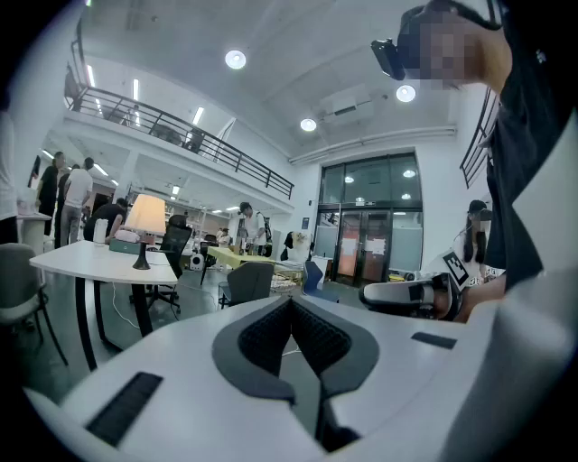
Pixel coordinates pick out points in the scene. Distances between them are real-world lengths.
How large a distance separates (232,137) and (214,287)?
4.402 metres

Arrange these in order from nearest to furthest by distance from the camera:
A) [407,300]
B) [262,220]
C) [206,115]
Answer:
[407,300] < [262,220] < [206,115]

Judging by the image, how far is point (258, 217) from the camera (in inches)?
96.42

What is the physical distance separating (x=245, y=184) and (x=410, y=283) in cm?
433.9

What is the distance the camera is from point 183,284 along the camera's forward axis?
196.2 centimetres

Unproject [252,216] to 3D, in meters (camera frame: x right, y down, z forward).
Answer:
(-0.644, -0.263, 2.394)

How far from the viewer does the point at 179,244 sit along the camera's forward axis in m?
1.403

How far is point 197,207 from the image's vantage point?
3.217m

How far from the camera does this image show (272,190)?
480.7 centimetres

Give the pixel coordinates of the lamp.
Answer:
[145, 216]

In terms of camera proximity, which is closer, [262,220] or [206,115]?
[262,220]

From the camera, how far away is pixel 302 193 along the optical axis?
5.578 metres

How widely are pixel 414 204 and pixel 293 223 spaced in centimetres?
434.3

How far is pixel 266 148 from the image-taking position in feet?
15.971

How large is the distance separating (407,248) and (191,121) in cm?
882.1

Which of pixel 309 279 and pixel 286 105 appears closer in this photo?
pixel 309 279

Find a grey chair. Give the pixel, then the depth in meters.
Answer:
[249, 280], 1.128 meters

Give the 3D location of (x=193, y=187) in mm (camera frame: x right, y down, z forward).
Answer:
(-3319, -1532, 4131)

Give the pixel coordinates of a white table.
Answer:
(72,259)

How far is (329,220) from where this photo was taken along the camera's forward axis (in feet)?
16.176
